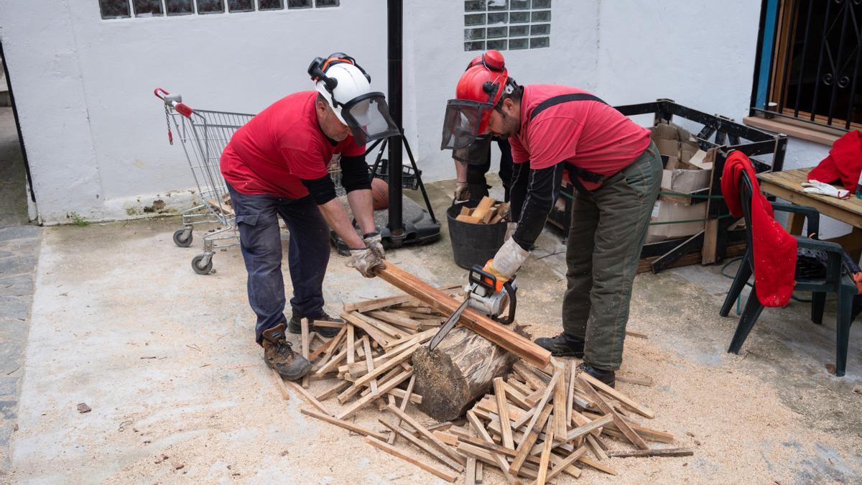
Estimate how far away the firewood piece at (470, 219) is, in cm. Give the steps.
Endpoints: (456, 218), (480, 221)
True span ≈ 21.7 cm
Apparent span = √((480 - 456)² + (221 - 218)²) = 24 px
Focal length ≈ 670 px
Depth = focal length × true span / apparent span = 670 × 21.7 / 24 = 605.8 cm
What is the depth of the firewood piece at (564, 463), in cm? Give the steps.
Endpoints: (546, 479), (585, 447)
True span ≈ 26.0 cm
Apparent span = √((585 - 546)² + (479 - 447)²) = 50 px
Depth = focal length × true span / apparent span = 670 × 26.0 / 50 = 348.4 cm
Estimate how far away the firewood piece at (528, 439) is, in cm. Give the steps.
Endpoints: (548, 403), (511, 473)
True span ≈ 39.7 cm
Apparent span = √((548 - 511)² + (473 - 403)²) = 79 px
Depth = focal length × true span / apparent span = 670 × 39.7 / 79 = 336.7 cm
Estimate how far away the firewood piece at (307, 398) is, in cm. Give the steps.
Endpoints: (290, 381), (330, 415)
True span ≈ 32.1 cm
Apparent span = √((330 - 290)² + (415 - 381)²) = 52 px
Depth = focal length × true span / apparent span = 670 × 32.1 / 52 = 413.6 cm
